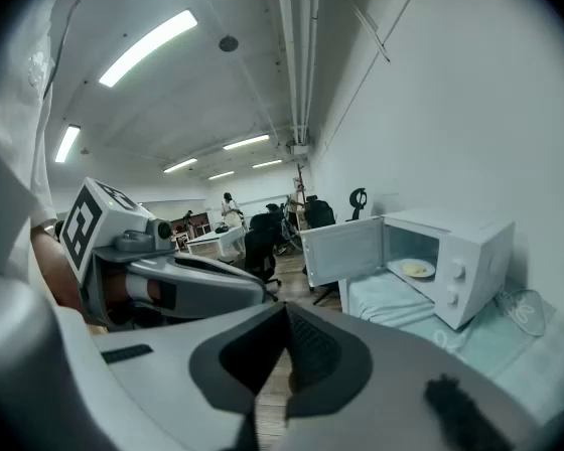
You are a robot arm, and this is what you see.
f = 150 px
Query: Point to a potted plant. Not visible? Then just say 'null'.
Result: null
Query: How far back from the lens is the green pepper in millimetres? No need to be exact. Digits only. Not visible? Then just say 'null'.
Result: null
